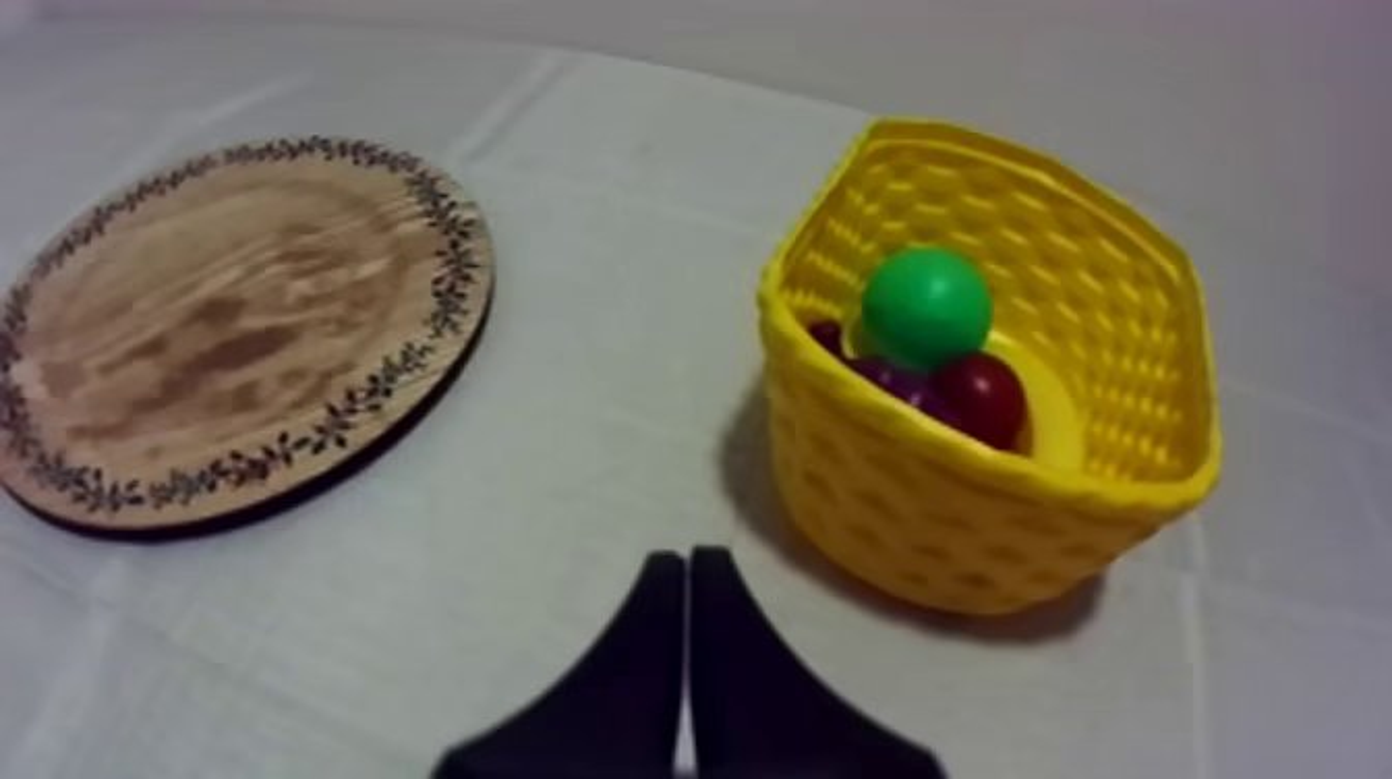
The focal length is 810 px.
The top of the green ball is 6.5cm above the table.
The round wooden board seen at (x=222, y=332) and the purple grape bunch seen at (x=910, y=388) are 32.8cm apart.
